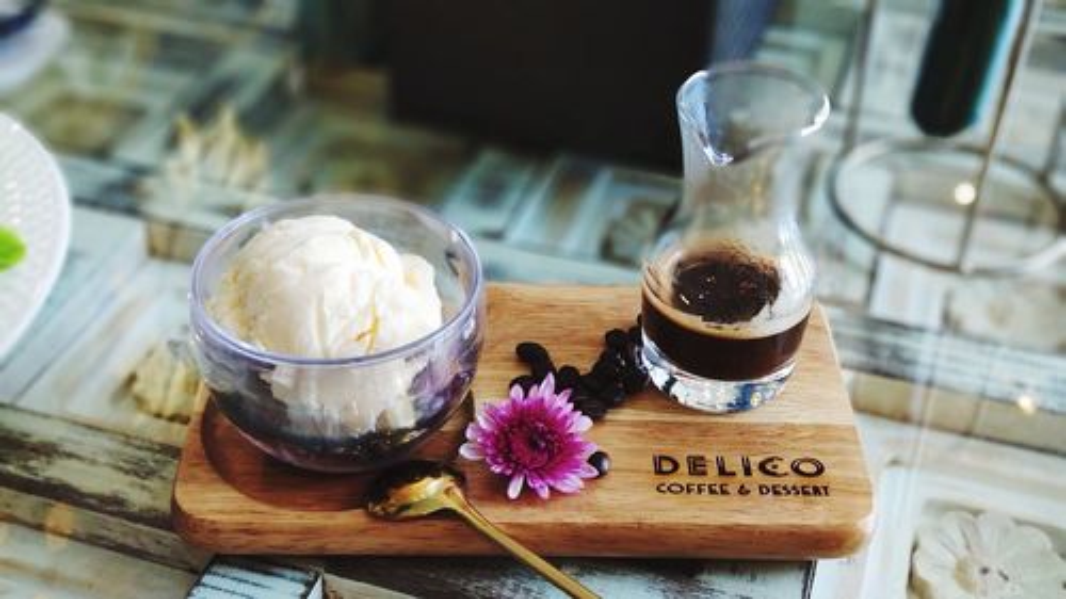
From the image, estimate how long the glass carafe seen at (x=732, y=241) really is. Use centimetres. Just the number.
11.2
From the image, estimate how long the wooden serving board seen at (x=621, y=510) really is. Use centimetres. Just the number.
21.0
I'm wondering how far the glass carafe seen at (x=732, y=241) is from the vanilla ice cream scoop seen at (x=325, y=290). Use centimetres. Just the number.
14.4
Planning a pinch grasp: is the espresso seen at (x=721, y=316) narrower than the 10 cm finger gap?
Yes.
Test: the glass bowl seen at (x=357, y=384) width greater than 19 cm?
No.
